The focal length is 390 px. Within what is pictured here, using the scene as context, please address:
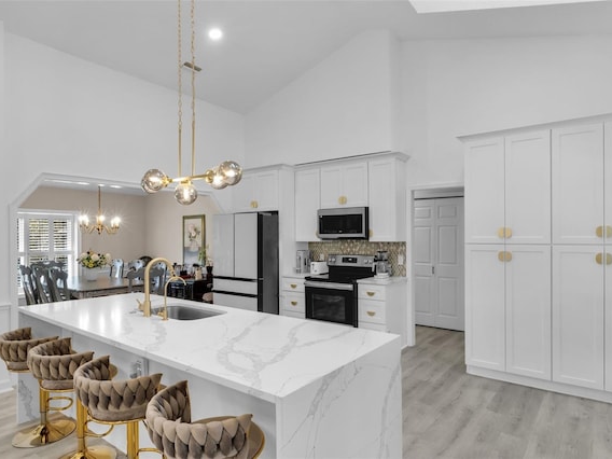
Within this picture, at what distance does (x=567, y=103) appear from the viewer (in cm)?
386

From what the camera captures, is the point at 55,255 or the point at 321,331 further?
the point at 55,255

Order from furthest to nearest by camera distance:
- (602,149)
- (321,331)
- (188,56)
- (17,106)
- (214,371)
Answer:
1. (188,56)
2. (17,106)
3. (602,149)
4. (321,331)
5. (214,371)

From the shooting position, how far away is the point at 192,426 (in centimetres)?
141

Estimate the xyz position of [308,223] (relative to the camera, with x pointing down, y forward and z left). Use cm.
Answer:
(-8, 537, -4)

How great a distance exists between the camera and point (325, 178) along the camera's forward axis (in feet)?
17.0

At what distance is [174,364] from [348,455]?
861 millimetres

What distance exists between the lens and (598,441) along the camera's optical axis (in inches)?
104

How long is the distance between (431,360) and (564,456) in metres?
1.91

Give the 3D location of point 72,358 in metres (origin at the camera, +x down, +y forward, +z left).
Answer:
(0.76, 2.33, 1.37)

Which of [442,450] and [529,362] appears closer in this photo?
[442,450]

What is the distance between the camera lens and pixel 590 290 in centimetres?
324

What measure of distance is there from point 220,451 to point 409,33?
4760 mm

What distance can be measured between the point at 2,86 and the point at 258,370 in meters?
3.87

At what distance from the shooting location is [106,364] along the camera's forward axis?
2.26m

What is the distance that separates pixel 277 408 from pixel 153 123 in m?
4.61

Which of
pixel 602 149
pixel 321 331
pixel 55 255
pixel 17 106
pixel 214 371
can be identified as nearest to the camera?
pixel 214 371

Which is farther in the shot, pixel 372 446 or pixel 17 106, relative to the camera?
pixel 17 106

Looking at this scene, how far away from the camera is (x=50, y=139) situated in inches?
163

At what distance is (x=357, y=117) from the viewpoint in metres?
5.03

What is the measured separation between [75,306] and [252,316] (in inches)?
57.0

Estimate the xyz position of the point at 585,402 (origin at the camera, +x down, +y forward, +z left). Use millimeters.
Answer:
(1449, 3234, -2344)

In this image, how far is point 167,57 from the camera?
461cm
